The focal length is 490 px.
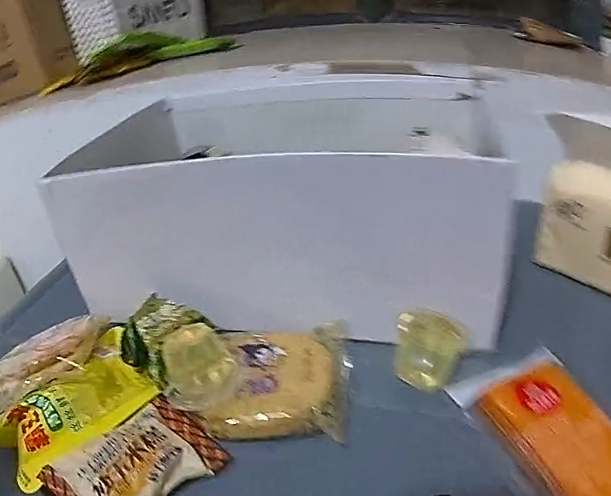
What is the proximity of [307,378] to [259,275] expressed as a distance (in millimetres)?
71

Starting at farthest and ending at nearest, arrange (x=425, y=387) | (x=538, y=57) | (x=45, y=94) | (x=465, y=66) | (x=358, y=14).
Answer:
1. (x=358, y=14)
2. (x=45, y=94)
3. (x=538, y=57)
4. (x=465, y=66)
5. (x=425, y=387)

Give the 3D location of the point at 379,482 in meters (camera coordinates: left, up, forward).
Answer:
(-0.039, -0.108, 0.213)

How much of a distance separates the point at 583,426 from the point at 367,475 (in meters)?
0.12

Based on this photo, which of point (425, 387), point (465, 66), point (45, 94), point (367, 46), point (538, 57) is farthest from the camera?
point (45, 94)

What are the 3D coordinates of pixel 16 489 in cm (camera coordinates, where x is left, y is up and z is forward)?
(15.8, -12.9, 21.3)

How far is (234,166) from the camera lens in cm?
25.7

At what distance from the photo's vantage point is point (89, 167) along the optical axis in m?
0.35

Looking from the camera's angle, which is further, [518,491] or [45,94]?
[45,94]

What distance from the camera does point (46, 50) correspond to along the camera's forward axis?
74.3 centimetres

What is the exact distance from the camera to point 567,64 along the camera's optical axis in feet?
1.61

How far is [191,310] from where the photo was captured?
293mm

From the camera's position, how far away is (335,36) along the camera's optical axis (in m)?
0.73

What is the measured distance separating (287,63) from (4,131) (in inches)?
17.79

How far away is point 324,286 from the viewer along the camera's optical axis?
11.23 inches

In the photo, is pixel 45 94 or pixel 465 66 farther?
pixel 45 94

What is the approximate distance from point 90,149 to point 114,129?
39 mm

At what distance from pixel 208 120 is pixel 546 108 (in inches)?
12.79

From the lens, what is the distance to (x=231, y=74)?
0.51m

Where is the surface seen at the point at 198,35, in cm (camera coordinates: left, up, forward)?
(21.3, 48.9, 102.4)

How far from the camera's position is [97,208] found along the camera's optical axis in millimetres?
289

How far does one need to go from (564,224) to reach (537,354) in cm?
10.9

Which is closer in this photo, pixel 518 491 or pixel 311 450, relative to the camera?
pixel 518 491
